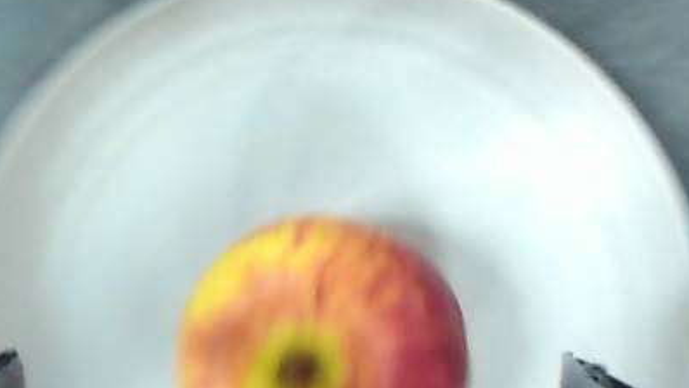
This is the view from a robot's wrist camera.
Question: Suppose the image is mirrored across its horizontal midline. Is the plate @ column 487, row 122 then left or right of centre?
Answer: Right.

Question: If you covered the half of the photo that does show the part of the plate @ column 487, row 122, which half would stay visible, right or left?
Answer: Left.

